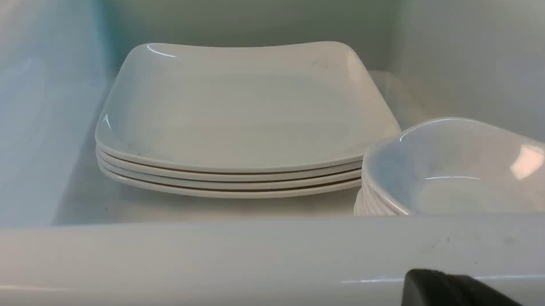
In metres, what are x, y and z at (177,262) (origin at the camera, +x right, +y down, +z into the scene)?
(-0.024, 0.028, 0.130)

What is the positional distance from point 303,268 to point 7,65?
27.2cm

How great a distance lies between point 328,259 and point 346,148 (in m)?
0.277

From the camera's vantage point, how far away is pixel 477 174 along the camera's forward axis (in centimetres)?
33.1

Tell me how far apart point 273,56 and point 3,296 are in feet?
1.481

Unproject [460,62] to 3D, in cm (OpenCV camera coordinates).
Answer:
(16.4, -7.9, 46.8)

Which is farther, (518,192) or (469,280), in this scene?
(518,192)

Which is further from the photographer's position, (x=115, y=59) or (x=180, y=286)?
(x=115, y=59)

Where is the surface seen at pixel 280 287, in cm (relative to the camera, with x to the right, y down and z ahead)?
(0.2, 3.2, 12.4)

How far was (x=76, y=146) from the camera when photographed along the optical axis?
443 mm

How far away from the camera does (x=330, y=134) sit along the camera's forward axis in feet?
1.398

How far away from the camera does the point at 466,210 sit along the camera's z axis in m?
0.299

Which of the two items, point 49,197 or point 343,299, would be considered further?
point 49,197

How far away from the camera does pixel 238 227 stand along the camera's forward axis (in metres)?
0.144

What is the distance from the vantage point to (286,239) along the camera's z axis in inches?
5.47

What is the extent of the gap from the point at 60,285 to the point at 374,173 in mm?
207

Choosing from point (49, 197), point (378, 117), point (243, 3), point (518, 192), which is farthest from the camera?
point (243, 3)

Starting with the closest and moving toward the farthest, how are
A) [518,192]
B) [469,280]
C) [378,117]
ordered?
[469,280] < [518,192] < [378,117]

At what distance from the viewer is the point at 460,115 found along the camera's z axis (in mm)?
469

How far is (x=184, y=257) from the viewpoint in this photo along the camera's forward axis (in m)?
0.132

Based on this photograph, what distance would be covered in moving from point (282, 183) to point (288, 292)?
0.242m

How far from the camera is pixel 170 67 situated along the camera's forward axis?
0.512 m

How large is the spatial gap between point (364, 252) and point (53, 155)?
1.043ft
